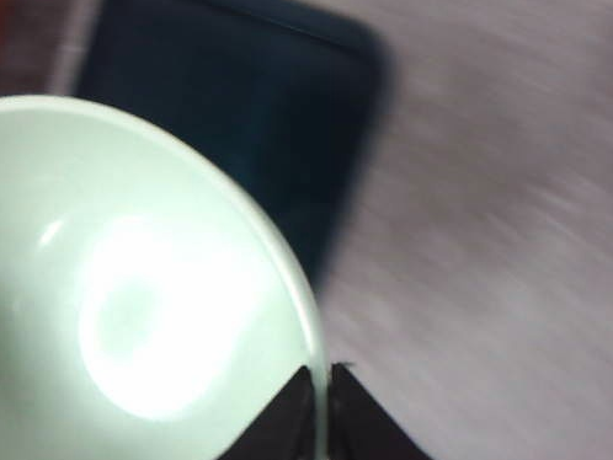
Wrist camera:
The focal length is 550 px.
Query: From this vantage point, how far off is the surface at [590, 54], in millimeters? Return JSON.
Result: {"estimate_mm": 259}
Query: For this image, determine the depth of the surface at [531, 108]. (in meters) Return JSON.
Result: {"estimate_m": 0.264}
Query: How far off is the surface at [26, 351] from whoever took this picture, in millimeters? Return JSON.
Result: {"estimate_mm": 169}
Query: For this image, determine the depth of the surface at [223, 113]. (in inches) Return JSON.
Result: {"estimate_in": 11.5}
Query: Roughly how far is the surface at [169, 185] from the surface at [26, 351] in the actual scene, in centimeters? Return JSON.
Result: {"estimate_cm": 7.1}
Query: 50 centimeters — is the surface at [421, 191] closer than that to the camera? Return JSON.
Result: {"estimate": true}
